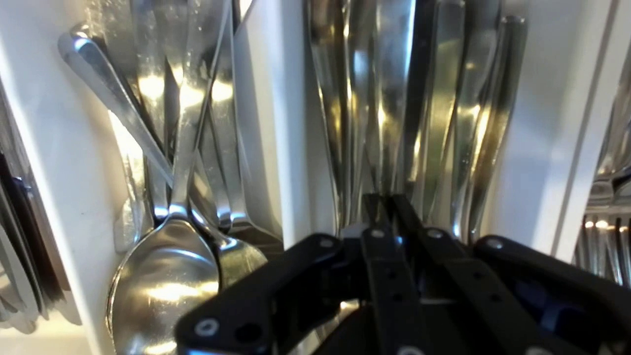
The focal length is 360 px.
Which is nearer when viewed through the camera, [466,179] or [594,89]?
[594,89]

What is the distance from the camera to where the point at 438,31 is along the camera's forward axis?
16.5cm

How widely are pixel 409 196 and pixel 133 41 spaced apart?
0.158 metres

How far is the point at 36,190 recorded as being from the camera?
200 millimetres

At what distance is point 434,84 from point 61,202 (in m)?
0.191

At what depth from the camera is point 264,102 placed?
191 millimetres

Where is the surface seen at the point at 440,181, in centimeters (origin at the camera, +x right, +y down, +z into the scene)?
(6.5, 0.2, 19.0)

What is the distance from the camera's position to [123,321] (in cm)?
19.6

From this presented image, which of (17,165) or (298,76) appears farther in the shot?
(17,165)

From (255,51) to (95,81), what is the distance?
0.252 feet

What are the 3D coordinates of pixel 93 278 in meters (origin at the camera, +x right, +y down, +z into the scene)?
(-0.124, 0.055, 0.199)

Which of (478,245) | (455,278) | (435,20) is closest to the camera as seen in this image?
(455,278)

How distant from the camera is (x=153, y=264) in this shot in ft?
0.649

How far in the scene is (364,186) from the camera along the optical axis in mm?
192

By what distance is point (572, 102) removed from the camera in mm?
145

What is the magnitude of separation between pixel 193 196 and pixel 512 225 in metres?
0.166

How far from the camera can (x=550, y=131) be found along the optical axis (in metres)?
0.154
